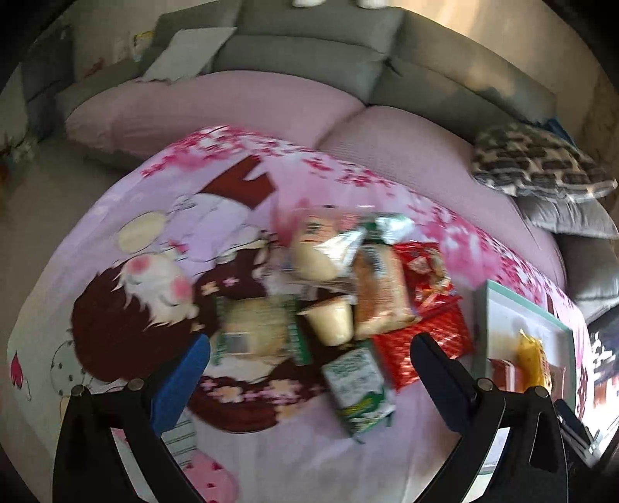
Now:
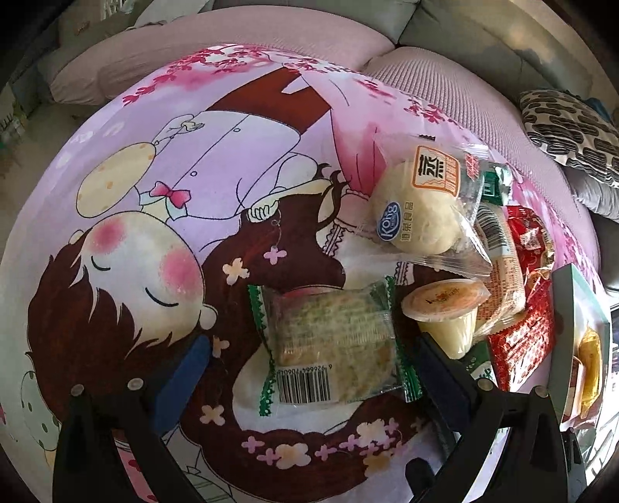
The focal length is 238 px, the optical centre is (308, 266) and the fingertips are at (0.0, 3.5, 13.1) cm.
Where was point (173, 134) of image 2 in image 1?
[178, 208]
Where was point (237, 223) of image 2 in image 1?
[212, 263]
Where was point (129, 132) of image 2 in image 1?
[149, 201]
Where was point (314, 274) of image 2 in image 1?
[252, 292]
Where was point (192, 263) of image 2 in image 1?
[188, 284]
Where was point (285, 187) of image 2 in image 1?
[240, 244]
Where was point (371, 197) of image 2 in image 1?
[288, 249]
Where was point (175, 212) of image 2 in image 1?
[179, 256]
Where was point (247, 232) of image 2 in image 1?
[217, 268]
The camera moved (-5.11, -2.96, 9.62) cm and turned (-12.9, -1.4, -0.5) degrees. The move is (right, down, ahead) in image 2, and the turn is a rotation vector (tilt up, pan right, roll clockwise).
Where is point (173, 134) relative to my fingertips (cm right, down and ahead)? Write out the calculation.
In image 1: (178, 208)
Lens distortion: too large to triangulate
Depth ≈ 12.7 cm
Right of the camera ≈ -9.4 cm
Down from the camera ≈ -9.2 cm
Offset = (right, down, depth) − fingertips = (-9.4, -9.2, 12.7) − (0.0, 3.5, 13.1) = (-9.4, -12.7, -0.4) cm
Between the fingers? no
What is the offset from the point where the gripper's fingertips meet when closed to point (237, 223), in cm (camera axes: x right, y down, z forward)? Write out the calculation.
In image 1: (212, 263)
Lens distortion: too large to triangulate
Depth ≈ 12.0 cm
Right of the camera ≈ -3.7 cm
Down from the camera ≈ -2.3 cm
Offset = (right, down, depth) − fingertips = (-3.7, -2.3, 12.0) − (0.0, 3.5, 13.1) = (-3.7, -5.8, -1.1) cm
Between the fingers? no
